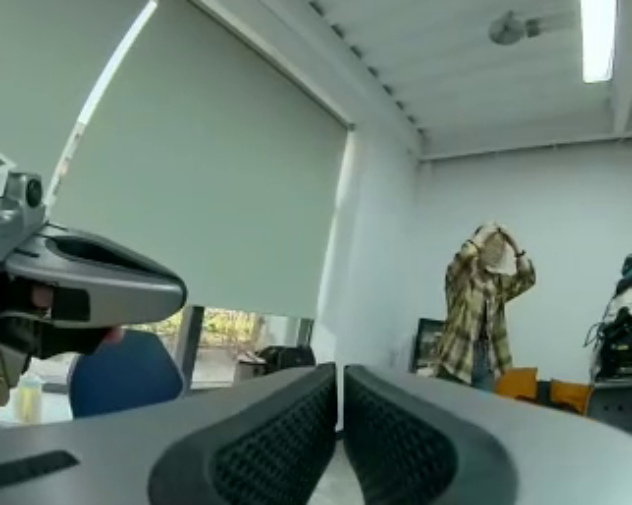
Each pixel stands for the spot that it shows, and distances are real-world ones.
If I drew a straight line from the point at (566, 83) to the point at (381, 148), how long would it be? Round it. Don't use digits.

one hundred ninety centimetres

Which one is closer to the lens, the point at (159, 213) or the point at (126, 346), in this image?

the point at (126, 346)

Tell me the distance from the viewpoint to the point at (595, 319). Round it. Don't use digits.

two hundred three centimetres

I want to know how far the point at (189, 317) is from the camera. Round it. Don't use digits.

one hundred seventy-seven centimetres

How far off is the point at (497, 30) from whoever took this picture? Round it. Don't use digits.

one hundred twenty-nine centimetres

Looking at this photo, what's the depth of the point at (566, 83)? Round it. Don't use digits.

one hundred eighty-eight centimetres

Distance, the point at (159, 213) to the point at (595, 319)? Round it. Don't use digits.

three hundred forty-seven centimetres

